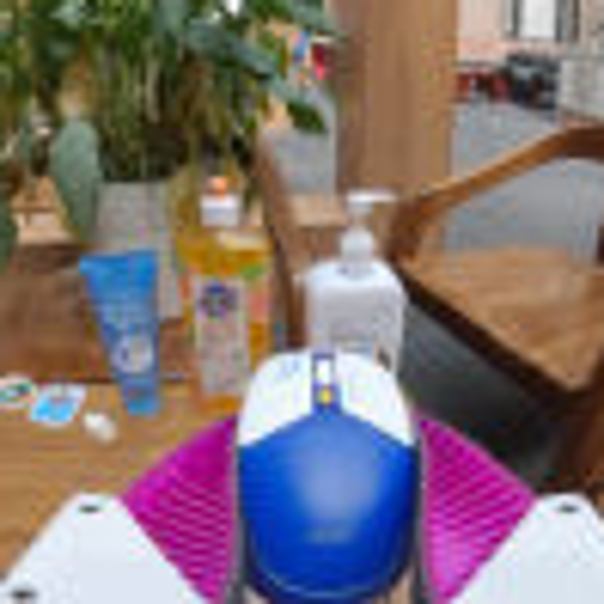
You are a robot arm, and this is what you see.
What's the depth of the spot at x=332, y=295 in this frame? 45.8 cm
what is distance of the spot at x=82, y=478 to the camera 41.1 cm
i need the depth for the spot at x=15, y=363 83.9 cm
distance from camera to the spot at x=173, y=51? 65.3 cm
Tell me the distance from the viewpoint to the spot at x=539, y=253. 123.5 cm
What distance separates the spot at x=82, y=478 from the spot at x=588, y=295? 102.0 cm
